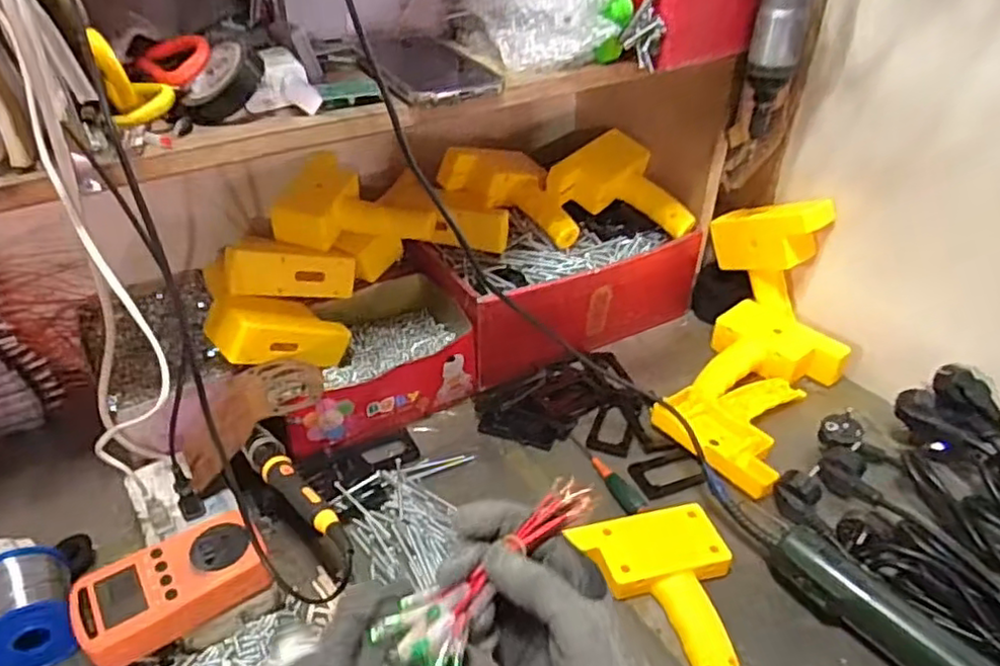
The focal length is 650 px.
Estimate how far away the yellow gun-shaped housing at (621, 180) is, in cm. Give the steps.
Edge pixels: (548, 170), (696, 223)
Physical size ≈ 18.1 cm
Size in the image = √((696 - 548)² + (223 - 170)²) = 157 px
Distance from the camera = focal length × physical size / size in the image = 650 × 18.1 / 157 = 74.9 cm
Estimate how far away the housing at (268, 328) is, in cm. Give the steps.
Edge pixels: (204, 329), (350, 335)
Physical size ≈ 14.3 cm
Size in the image = √((350 - 204)² + (335 - 329)²) = 146 px
Distance from the camera = focal length × physical size / size in the image = 650 × 14.3 / 146 = 63.7 cm
